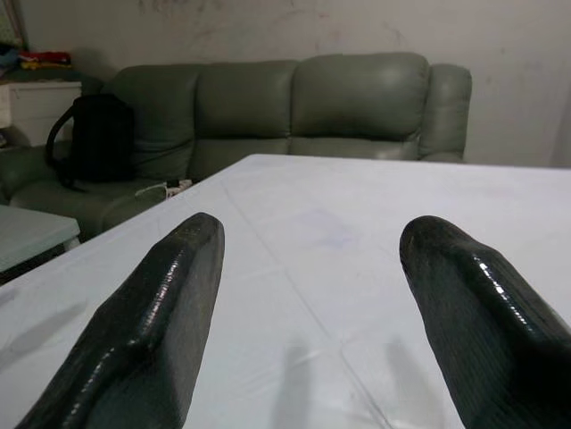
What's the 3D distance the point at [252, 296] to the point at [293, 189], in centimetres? 29.8
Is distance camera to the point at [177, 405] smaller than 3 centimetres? No
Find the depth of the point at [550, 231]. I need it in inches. 16.1
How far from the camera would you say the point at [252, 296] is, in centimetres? 30.7
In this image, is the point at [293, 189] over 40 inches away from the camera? No
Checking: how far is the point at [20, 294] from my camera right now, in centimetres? 31.4
